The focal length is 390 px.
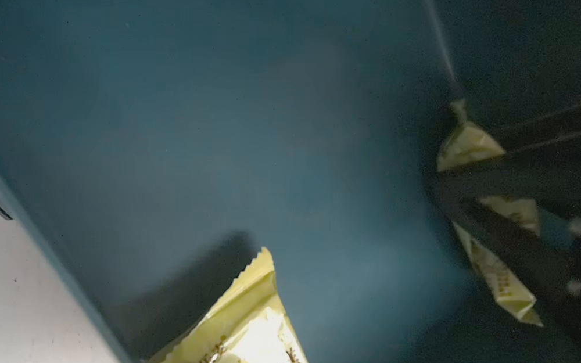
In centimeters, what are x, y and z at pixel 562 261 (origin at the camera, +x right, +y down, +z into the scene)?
(9.3, 2.8, 15.5)

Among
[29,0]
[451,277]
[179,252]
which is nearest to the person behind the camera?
[29,0]

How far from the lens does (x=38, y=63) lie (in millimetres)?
101

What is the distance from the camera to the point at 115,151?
0.373 ft

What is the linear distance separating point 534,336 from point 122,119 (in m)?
0.197

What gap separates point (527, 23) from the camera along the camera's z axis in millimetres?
191

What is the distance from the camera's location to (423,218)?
19.3 centimetres

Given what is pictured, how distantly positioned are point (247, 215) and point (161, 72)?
52 millimetres

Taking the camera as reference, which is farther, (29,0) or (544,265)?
(544,265)

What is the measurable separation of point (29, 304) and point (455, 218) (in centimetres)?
19.6

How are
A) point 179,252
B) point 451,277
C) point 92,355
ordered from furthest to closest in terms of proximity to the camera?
point 451,277
point 92,355
point 179,252

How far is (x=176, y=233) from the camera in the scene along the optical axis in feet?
0.405

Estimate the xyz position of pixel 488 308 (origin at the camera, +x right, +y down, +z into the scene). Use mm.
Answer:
(95, 60, 207)

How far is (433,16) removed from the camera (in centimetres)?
20.7

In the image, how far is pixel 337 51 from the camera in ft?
0.565

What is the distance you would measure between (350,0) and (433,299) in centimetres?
12.7

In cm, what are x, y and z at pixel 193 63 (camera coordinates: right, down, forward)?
(-3.3, -3.5, 13.3)

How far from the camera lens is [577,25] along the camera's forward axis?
184 millimetres

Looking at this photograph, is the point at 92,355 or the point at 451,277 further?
the point at 451,277

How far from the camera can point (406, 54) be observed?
195 mm

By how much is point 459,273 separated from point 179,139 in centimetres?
15.1

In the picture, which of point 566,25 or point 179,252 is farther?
point 566,25

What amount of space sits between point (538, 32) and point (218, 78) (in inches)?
5.23
